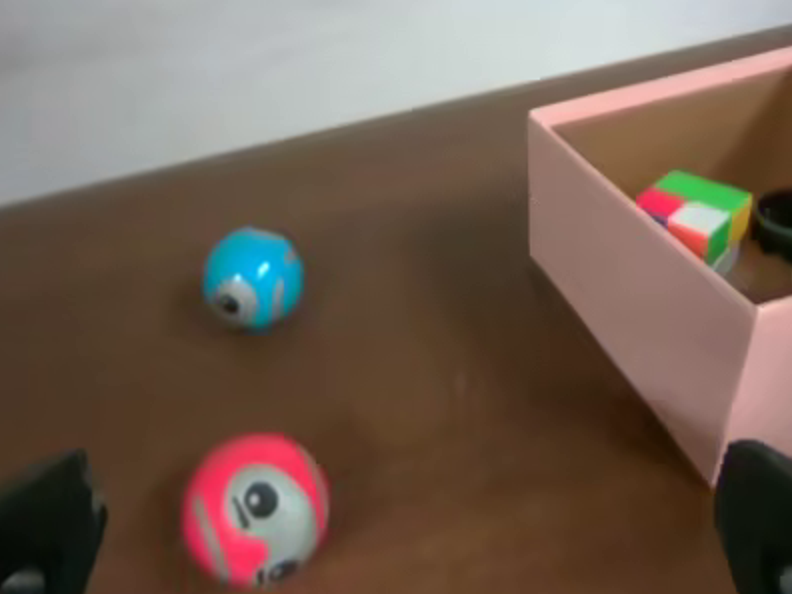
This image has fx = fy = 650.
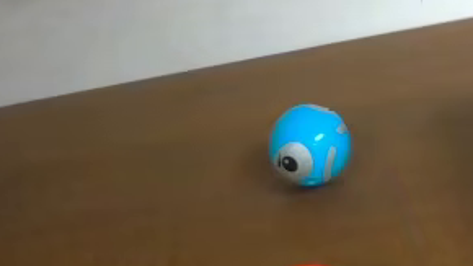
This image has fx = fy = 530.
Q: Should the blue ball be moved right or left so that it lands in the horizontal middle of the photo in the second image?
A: left
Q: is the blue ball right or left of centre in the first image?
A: left
